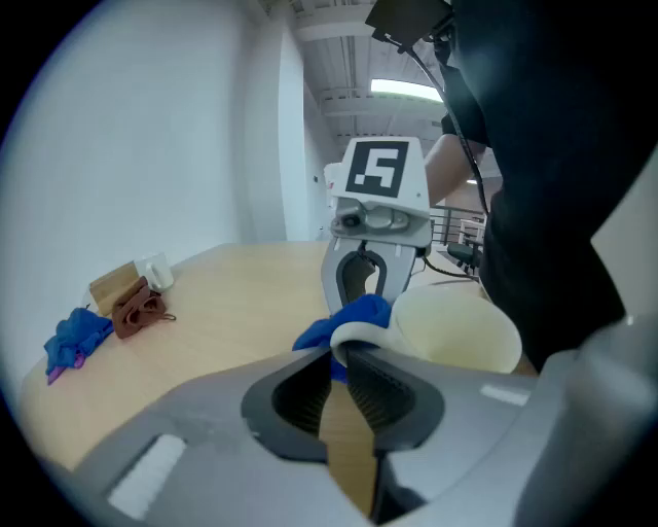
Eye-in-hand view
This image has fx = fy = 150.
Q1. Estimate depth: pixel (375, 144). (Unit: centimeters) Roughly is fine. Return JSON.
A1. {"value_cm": 12}

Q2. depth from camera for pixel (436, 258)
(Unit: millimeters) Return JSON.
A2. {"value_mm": 452}

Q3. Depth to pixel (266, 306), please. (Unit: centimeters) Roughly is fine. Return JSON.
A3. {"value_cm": 25}

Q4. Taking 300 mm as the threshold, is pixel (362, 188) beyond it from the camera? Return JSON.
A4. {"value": false}

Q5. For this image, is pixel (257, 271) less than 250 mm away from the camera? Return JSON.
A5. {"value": false}

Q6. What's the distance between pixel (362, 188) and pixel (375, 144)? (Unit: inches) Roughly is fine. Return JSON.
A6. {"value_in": 2}

